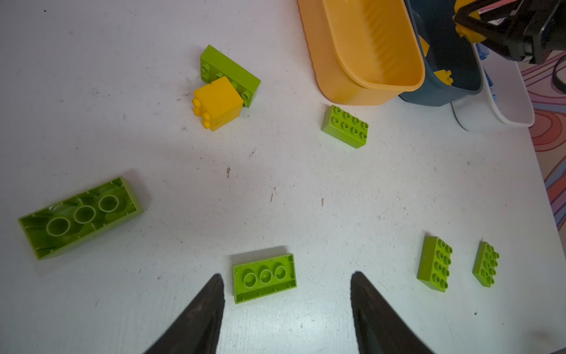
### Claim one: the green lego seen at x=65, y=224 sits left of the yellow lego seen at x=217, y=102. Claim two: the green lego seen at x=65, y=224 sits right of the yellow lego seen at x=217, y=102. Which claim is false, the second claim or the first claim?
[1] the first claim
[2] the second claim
2

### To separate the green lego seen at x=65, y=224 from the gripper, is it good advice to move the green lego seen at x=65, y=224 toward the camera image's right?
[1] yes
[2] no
2

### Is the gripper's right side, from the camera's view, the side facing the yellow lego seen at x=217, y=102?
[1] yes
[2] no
2

